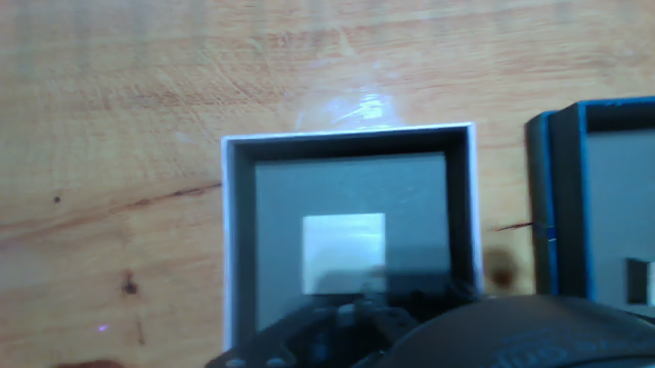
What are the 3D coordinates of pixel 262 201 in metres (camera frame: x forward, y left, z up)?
(0.337, 0.052, -0.012)

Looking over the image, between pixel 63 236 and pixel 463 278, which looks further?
pixel 63 236

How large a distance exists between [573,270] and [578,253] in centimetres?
1.3

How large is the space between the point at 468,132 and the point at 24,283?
33.6 centimetres

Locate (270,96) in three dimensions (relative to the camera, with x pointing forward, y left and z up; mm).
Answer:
(348, 48, 67)

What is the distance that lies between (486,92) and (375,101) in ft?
0.270

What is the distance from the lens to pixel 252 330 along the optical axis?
31.8cm

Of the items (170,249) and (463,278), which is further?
(170,249)

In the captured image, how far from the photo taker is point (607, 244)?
12.89 inches

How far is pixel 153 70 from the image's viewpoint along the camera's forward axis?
13.83 inches

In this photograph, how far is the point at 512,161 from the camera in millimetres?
339

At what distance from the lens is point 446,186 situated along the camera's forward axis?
33.3 centimetres

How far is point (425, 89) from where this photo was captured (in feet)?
1.128

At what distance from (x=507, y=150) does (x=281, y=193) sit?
0.550ft

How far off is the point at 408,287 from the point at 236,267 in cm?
12.5

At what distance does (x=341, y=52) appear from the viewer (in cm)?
34.7

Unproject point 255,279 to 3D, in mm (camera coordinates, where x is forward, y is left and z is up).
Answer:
(330, 56, -67)

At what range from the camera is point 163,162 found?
1.142 feet

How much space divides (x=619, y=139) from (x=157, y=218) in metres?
0.340

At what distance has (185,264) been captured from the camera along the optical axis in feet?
1.129

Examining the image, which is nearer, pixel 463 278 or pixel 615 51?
pixel 463 278
